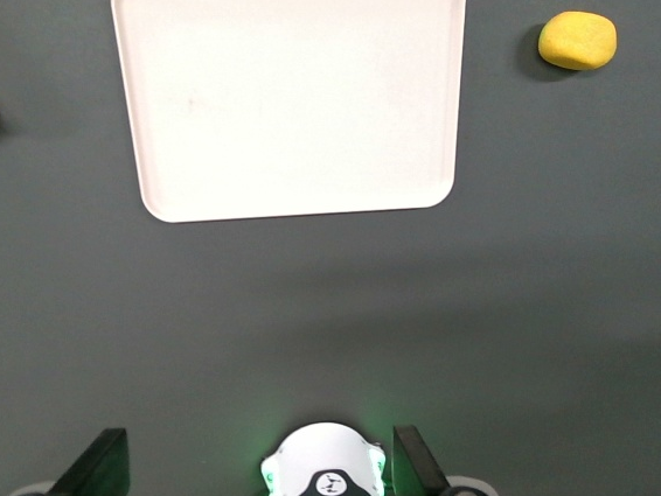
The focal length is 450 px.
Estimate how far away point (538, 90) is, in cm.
52.2
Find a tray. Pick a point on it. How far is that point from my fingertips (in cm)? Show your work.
Where the fingertips would meet: at (256, 428), depth ≈ 16.3 cm
Tray: at (272, 105), depth ≈ 53.0 cm
Forward = object depth − fingertip depth = 53.0 − 16.3 = 36.7 cm
Right of the fingertips ≈ -0.9 cm
Down from the fingertips ≈ -26.2 cm
Distance = √(forward² + right² + down²) = √(36.7² + (-0.9)² + (-26.2)²) = 45.1 cm
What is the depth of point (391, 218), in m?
0.577
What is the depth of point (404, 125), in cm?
53.0
